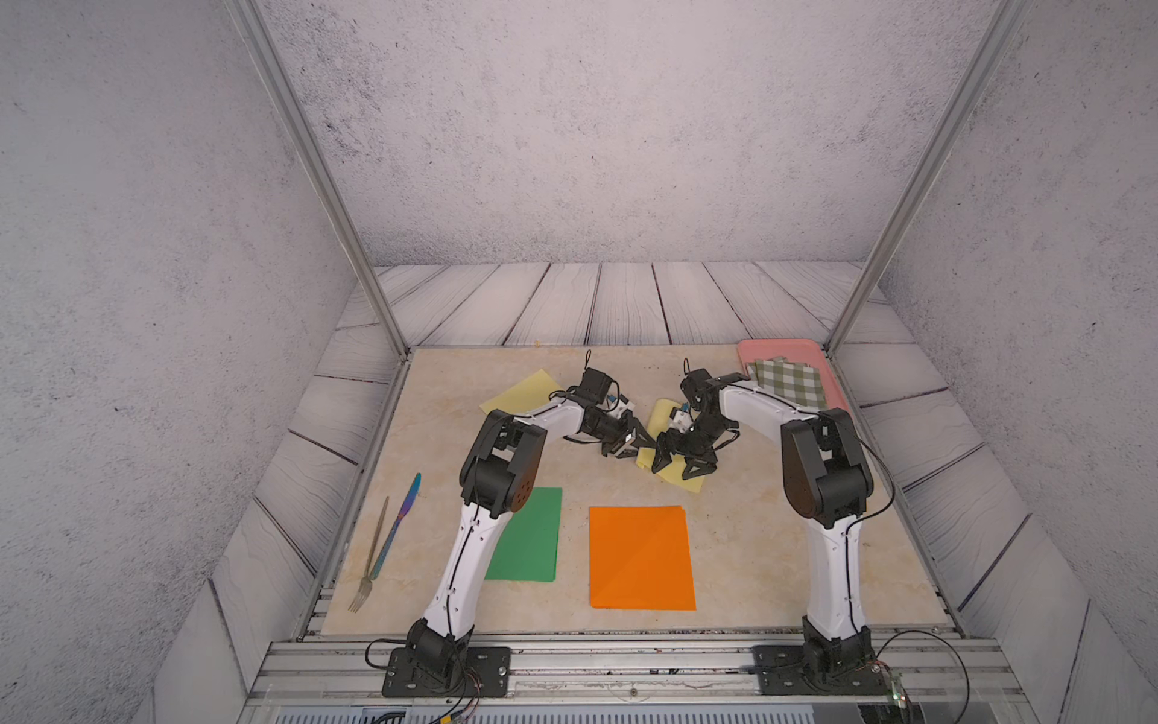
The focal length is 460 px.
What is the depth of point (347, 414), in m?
1.01
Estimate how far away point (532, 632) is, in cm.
81.0
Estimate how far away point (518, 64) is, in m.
0.78
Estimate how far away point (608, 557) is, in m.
0.87
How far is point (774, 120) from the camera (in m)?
0.85
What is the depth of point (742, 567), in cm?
86.2
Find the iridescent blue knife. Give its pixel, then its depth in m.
(409, 501), 0.951 m
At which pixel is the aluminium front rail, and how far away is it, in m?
(561, 679), 0.741 m
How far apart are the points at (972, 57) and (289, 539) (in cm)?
144.7
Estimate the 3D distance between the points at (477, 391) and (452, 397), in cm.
6.5
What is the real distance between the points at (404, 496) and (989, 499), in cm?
109.8
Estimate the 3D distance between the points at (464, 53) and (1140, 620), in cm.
125.5
